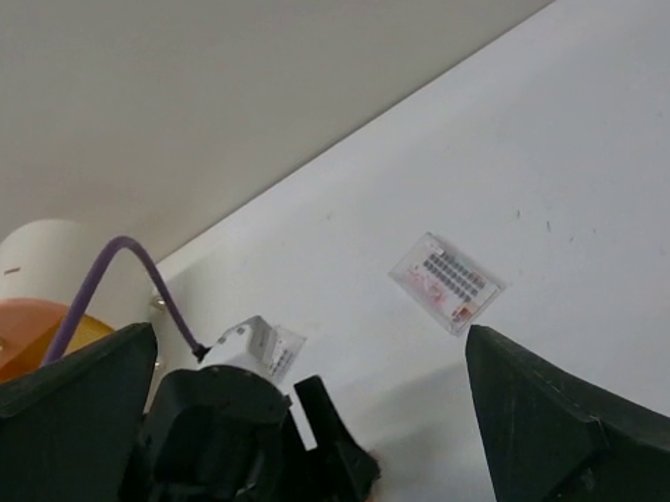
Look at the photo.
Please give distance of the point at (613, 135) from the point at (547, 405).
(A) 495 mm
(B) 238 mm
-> A
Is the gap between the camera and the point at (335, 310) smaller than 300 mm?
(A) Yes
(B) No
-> B
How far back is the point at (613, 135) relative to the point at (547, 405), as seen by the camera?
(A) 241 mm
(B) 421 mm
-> B
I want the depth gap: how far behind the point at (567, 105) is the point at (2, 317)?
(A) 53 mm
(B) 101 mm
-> B
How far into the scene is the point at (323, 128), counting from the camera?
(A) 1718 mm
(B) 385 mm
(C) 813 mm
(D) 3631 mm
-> C
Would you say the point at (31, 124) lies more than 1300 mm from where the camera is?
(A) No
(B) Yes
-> A
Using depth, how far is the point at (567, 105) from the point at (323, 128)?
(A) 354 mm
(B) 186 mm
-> A
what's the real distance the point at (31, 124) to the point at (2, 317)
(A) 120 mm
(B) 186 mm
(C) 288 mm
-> C
